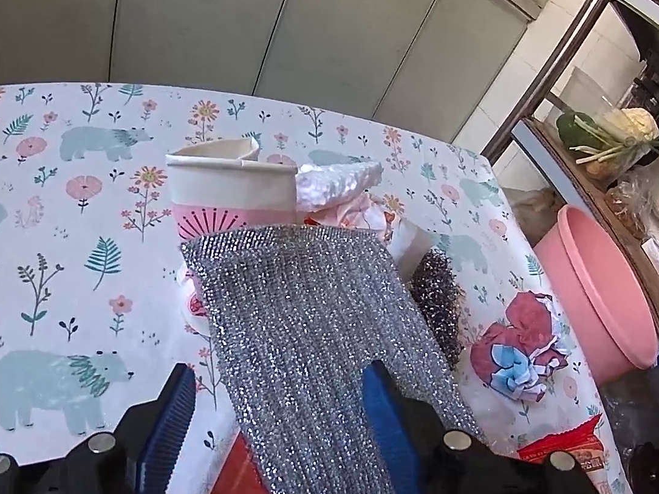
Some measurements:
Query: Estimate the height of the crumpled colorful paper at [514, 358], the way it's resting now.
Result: 43 mm.
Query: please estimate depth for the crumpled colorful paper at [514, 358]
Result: 186 mm.
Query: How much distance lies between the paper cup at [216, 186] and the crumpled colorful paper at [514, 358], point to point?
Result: 187 mm.
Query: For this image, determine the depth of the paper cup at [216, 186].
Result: 131 mm.
